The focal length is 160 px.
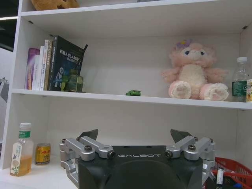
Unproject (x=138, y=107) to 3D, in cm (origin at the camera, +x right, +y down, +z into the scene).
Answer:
(6.2, 5.4, 77.5)

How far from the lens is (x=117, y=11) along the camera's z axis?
23.33 inches

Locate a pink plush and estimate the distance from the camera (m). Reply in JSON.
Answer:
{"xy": [195, 71], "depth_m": 0.599}

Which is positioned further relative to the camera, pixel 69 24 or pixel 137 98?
pixel 69 24

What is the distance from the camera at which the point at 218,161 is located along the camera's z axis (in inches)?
26.02

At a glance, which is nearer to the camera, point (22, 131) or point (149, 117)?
point (22, 131)

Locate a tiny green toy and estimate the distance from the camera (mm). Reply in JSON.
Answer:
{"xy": [133, 93], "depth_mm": 567}

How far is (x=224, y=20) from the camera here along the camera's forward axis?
23.61 inches

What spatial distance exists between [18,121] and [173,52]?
30.26 inches

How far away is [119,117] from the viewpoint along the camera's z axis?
0.795 meters

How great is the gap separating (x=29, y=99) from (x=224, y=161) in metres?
0.940

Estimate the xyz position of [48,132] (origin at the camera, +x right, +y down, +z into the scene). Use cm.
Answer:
(-44.7, 20.8, 88.7)

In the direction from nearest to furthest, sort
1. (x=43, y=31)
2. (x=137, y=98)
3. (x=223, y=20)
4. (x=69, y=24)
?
(x=137, y=98) < (x=223, y=20) < (x=69, y=24) < (x=43, y=31)

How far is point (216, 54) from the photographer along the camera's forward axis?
2.137ft

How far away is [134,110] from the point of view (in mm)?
779

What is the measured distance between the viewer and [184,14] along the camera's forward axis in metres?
0.580

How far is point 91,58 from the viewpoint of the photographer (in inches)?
33.78

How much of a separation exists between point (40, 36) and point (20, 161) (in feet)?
1.990

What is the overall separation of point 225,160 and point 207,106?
13.05 inches
